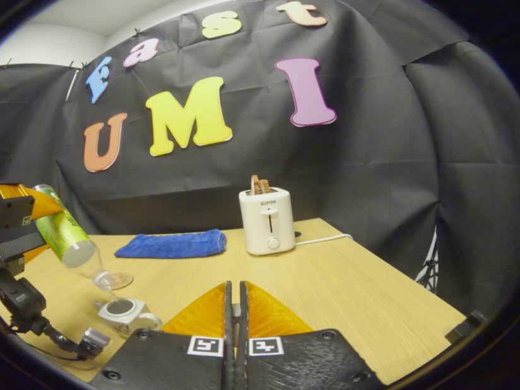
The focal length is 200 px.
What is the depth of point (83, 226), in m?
0.867
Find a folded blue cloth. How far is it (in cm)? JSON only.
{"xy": [171, 243], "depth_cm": 58.0}
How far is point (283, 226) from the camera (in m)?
0.464
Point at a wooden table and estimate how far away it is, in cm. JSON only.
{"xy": [338, 291], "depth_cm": 26.3}
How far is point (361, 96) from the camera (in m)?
0.535
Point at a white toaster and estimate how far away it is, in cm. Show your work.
Position in the image: (267, 220)
Edges: (243, 224), (292, 217)
Size in the image = sqrt((292 - 243)^2 + (224 - 217)^2) = 49 px
Physical size ≈ 12.0 cm
Depth = focal length * physical size / size in the image = 200 * 12.0 / 49 = 49.0 cm
